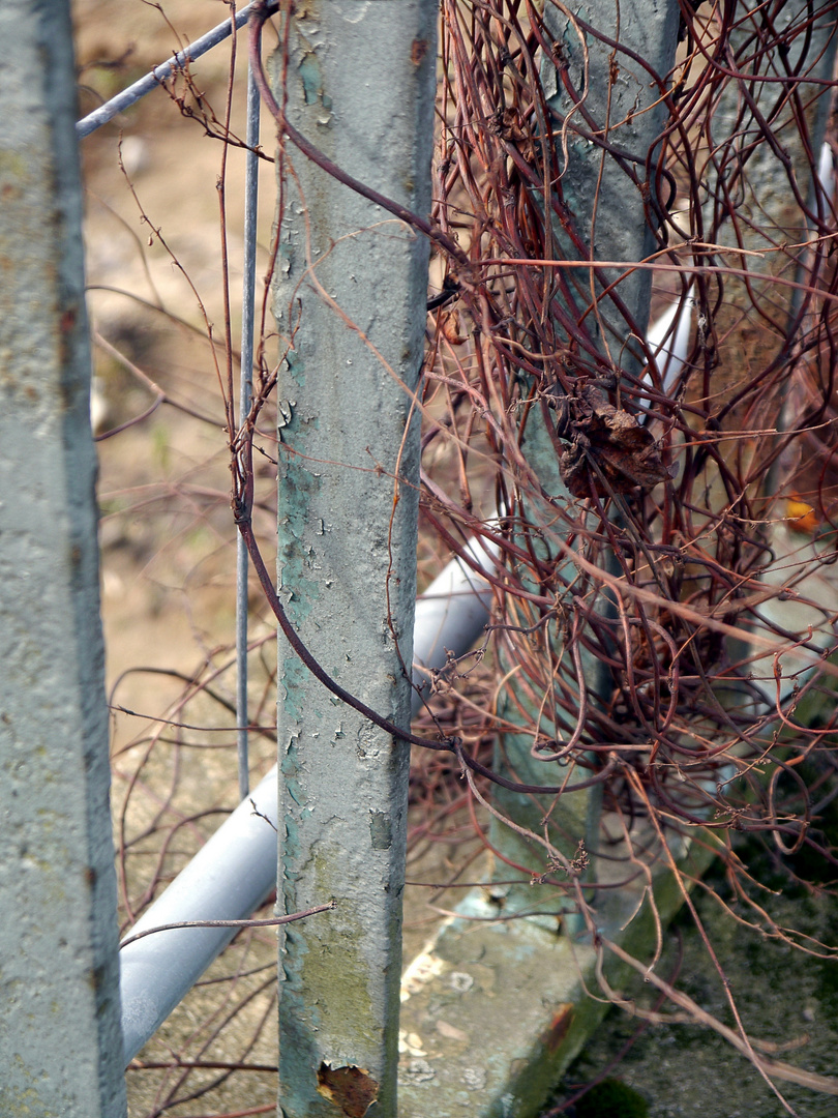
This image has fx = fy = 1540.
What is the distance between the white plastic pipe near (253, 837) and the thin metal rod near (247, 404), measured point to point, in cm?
23.0 cm
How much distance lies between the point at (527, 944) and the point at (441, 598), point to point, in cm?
24.4 cm
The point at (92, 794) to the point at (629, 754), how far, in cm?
42.5 cm
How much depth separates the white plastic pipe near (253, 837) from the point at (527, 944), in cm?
21.2 cm
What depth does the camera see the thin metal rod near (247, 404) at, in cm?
72.4 cm
